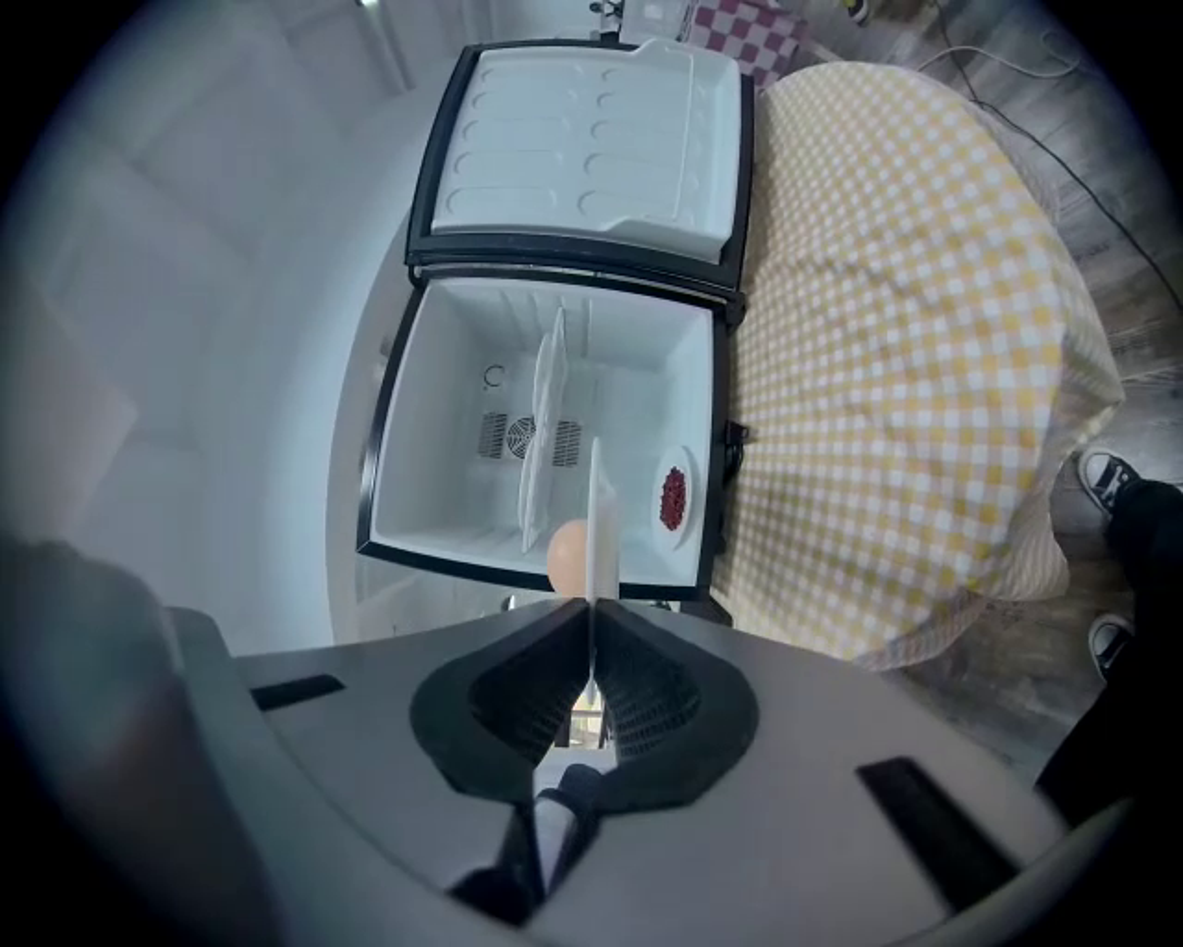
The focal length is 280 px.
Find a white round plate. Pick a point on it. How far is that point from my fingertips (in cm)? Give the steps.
Where the fingertips would meet: pixel (576, 600), depth ~ 10.7 cm
White round plate: pixel (675, 455), depth ~ 39.8 cm
Ahead = object depth - fingertip depth = 39.8 - 10.7 = 29.1 cm
Right of the fingertips ~ 12.6 cm
Down from the fingertips ~ -7.1 cm
Total distance = sqrt(ahead**2 + right**2 + down**2) = sqrt(29.1**2 + 12.6**2 + (-7.1)**2) = 32.5 cm
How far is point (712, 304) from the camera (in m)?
0.35
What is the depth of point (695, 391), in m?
0.37
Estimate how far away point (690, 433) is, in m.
0.37
